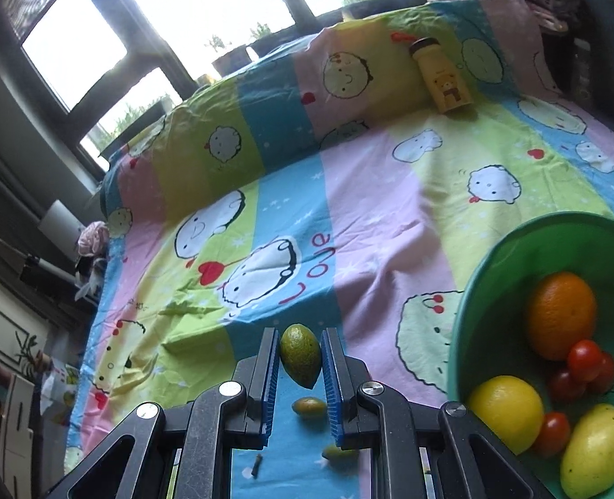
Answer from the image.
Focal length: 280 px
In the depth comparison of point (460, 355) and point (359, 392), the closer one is point (359, 392).
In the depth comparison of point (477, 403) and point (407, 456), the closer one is point (407, 456).
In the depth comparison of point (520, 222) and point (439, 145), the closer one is point (520, 222).
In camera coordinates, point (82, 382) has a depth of thirty-four centimetres.
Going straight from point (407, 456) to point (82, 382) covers fifty-six centimetres.
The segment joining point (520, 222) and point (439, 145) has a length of sixteen centimetres.
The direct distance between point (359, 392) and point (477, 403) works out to ten centimetres.
